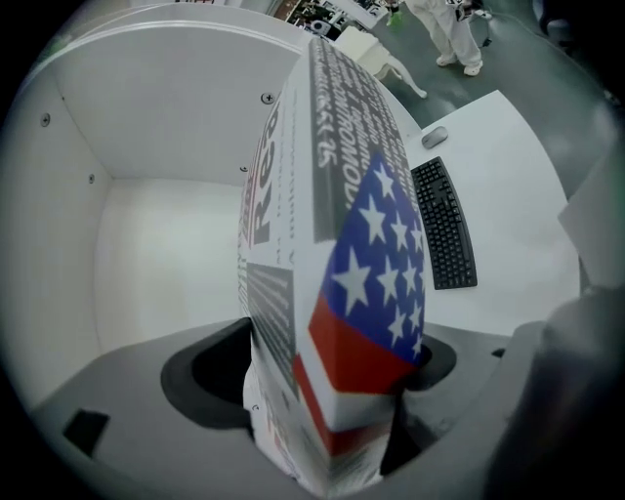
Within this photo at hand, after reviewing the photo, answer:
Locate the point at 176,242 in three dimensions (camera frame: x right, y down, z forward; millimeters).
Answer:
(-220, -10, 186)

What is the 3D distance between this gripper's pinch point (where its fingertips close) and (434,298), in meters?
0.480

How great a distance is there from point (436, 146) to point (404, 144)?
0.426 ft

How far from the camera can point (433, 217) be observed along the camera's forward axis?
0.391m

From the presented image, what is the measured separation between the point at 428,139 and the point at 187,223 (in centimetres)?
73.8

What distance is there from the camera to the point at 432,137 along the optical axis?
36.2cm

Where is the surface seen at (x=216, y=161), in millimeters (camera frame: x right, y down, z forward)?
(-150, -135, 185)

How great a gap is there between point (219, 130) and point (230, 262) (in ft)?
0.644

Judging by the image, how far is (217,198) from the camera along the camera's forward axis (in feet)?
0.763

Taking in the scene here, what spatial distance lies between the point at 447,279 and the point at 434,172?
1.142 feet

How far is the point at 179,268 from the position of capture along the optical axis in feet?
0.602

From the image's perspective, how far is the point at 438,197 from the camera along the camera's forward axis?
371mm

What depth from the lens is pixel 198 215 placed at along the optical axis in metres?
0.212

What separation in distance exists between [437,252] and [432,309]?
0.185 meters

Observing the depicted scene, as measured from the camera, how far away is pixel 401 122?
0.368 m

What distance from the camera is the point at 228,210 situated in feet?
0.789

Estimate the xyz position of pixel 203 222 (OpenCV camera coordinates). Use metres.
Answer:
(-0.186, -0.045, 0.215)

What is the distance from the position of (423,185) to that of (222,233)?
0.594 metres

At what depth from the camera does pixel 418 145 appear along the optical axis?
418mm
